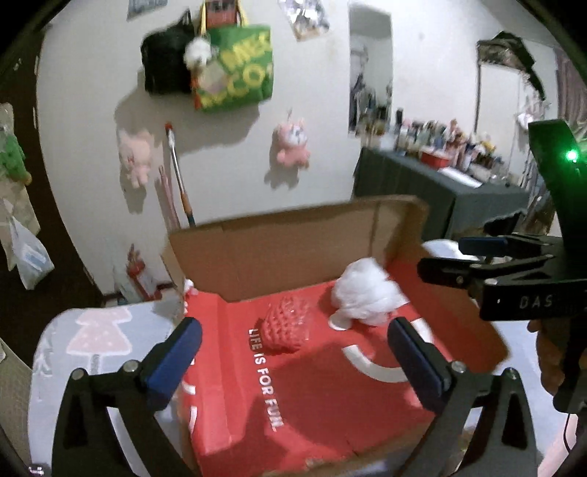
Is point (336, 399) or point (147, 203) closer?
point (336, 399)

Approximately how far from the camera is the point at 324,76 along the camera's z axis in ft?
2.82

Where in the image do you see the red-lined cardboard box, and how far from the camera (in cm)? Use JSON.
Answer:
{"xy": [293, 239], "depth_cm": 30.7}

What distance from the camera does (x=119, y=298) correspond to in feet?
3.97

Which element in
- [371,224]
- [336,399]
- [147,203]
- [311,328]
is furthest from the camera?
[147,203]

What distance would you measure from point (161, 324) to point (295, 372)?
0.694 feet

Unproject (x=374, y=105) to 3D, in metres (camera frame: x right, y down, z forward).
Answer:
(0.458, -0.840, 1.013)

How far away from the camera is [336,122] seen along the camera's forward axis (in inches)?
40.80

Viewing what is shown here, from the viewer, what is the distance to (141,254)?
1.14 m

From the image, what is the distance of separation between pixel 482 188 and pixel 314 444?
1.13 m

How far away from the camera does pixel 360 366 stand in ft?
0.79

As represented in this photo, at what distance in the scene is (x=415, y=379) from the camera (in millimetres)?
73

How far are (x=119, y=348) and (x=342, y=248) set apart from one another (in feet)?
1.26

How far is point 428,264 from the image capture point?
5.39 inches

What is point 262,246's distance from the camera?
299mm

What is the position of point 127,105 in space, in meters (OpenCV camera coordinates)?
(-0.775, -0.696, 0.655)

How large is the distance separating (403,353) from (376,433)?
16.9 cm

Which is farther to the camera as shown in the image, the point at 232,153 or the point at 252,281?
the point at 232,153
